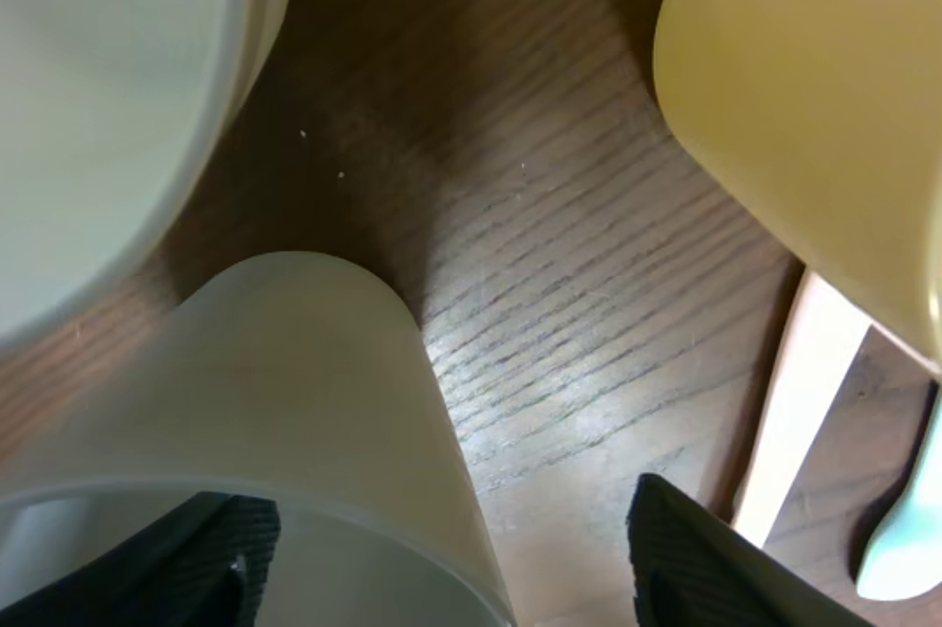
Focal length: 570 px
Input: From the middle of the image, which direction, left or right, should a sideways sweep go so that it reaches the border having never met the spoon at pixel (920, 538)?
Output: left
Input: Under the convention that brightness falls off with distance from the lens in a depth image, which object shows up more dimly, the yellow cup at pixel (833, 97) or the spoon at pixel (920, 538)?
Output: the spoon
Input: Suppose another picture is butted against this photo's left edge. Is the yellow cup at pixel (833, 97) nearer that shared border than the opposite edge?
Output: no
Input: If a waterline drawn on the image rose steadily from its bottom edge, which of the yellow cup at pixel (833, 97) or the spoon at pixel (920, 538) would it reach last?
Output: the yellow cup
Input: Should the photographer's focus distance for the spoon at pixel (920, 538) be set farther or nearer compared with that for the yellow cup at pixel (833, 97)?
Output: farther
Input: If the yellow cup at pixel (833, 97) were pushed directly away from the centre of the photo, which way would it move in the image, right or left?
Output: right
